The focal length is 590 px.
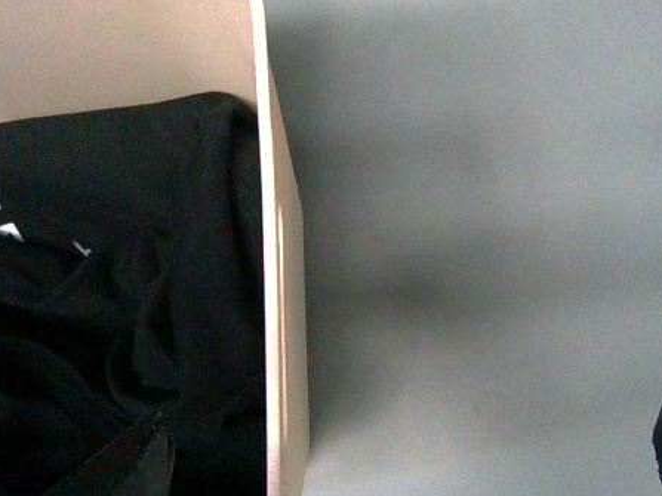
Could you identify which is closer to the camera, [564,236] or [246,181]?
[246,181]

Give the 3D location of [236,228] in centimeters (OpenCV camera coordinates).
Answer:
(-4.2, -0.8, 26.5)

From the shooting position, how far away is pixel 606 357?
369 mm

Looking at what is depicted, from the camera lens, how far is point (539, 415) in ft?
1.200

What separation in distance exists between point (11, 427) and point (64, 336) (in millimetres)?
55

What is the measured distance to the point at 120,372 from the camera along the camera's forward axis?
29.9 cm

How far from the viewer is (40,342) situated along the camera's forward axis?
32.4 cm

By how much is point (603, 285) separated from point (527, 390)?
8.5cm

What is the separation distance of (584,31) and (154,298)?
0.331 metres

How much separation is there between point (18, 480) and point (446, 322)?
0.257 metres

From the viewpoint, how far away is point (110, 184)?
0.320 meters

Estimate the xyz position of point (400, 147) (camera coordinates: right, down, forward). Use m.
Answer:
(0.047, -0.067, 0.398)

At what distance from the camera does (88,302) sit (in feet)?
1.059

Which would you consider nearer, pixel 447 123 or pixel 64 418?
pixel 64 418

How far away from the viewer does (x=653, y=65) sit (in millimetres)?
399

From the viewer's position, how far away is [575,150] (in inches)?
15.31

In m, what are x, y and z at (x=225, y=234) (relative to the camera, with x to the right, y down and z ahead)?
(-0.046, -0.006, 0.261)

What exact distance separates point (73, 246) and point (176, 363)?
0.360 ft

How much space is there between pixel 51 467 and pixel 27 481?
12 mm

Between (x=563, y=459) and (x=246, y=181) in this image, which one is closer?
(x=246, y=181)

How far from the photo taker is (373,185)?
39.4 centimetres
